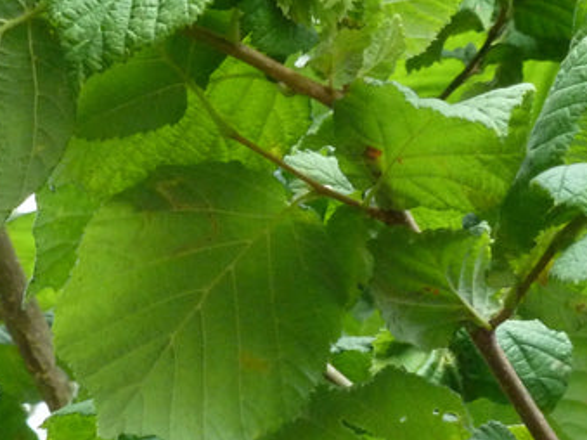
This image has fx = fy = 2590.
Input: How broad is the horizontal branch at (267, 66), in m?
Output: 0.004 metres.
Input: What's the range from the camera to the horizontal branch at (267, 66), in m?
Output: 0.607 metres.
